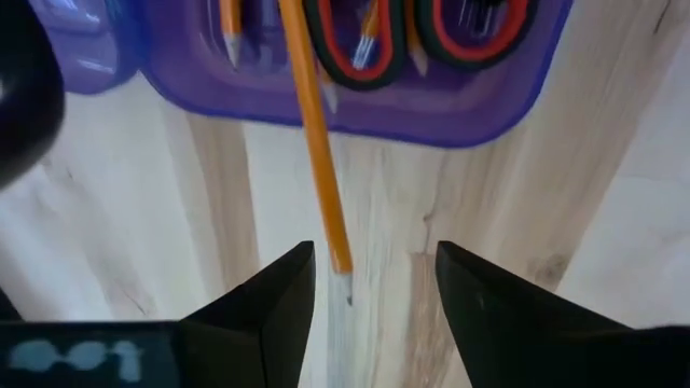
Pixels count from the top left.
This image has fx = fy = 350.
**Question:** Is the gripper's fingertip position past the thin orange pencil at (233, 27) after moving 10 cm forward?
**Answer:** yes

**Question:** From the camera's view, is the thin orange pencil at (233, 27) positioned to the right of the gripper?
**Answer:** no

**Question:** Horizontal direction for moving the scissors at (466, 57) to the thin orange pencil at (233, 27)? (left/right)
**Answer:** left

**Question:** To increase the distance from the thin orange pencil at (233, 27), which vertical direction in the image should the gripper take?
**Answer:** down

